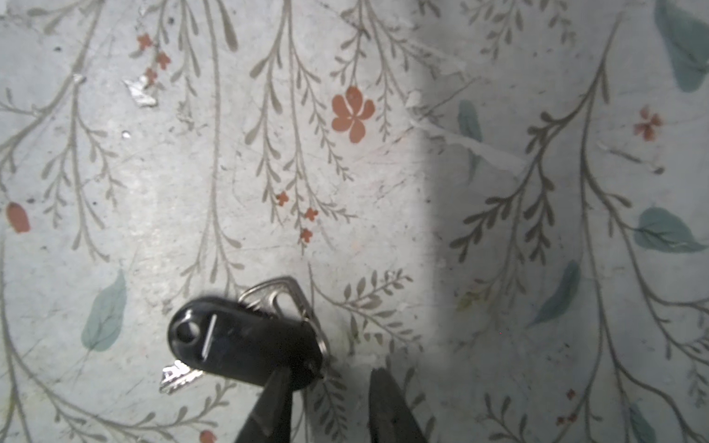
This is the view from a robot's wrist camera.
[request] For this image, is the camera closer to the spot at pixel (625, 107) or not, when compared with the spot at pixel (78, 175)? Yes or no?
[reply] no
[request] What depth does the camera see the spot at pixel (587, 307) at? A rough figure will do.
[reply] 12 centimetres
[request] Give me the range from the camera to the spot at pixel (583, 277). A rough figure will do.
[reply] 12 centimetres
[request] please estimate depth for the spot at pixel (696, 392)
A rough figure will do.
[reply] 14 centimetres
